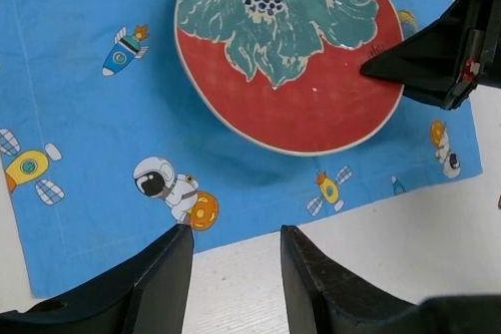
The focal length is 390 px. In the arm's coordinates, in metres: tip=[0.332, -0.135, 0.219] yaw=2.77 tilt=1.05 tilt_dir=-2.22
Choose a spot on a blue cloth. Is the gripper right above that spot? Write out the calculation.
Blue cloth: pixel (47, 32)
Going straight down, the gripper lands at: (140, 229)
Offset right in the image ≈ -0.077 m
Offset up in the image ≈ 0.157 m
Image right, in the arm's axes = (cos(yaw), sin(yaw)) = (cos(2.77), sin(2.77)) = (-0.932, 0.363)
Image up, in the arm's axes = (-sin(yaw), cos(yaw)) = (-0.363, -0.932)
Move = offset right × image right + offset up × image up = -0.077 × (-0.932, 0.363) + 0.157 × (-0.363, -0.932) = (0.015, -0.174) m
New position = tip + move = (0.332, -0.135) + (0.015, -0.174) = (0.347, -0.309) m
Length of the move = √(0.015² + (-0.174)²) = 0.175 m
Lined up (within 0.02 m)? 0.175 ≥ 0.02, so no
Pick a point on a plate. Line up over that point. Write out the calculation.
Plate: pixel (281, 22)
Going straight down, the gripper lands at: (140, 229)
Offset right in the image ≈ 0.114 m
Offset up in the image ≈ 0.188 m
Image right, in the arm's axes = (cos(yaw), sin(yaw)) = (cos(2.77), sin(2.77)) = (-0.932, 0.363)
Image up, in the arm's axes = (-sin(yaw), cos(yaw)) = (-0.363, -0.932)
Move = offset right × image right + offset up × image up = 0.114 × (-0.932, 0.363) + 0.188 × (-0.363, -0.932) = (-0.174, -0.134) m
New position = tip + move = (0.332, -0.135) + (-0.174, -0.134) = (0.158, -0.269) m
Length of the move = √((-0.174)² + (-0.134)²) = 0.220 m
Lined up before moving (within 0.02 m)? 0.220 ≥ 0.02, so no
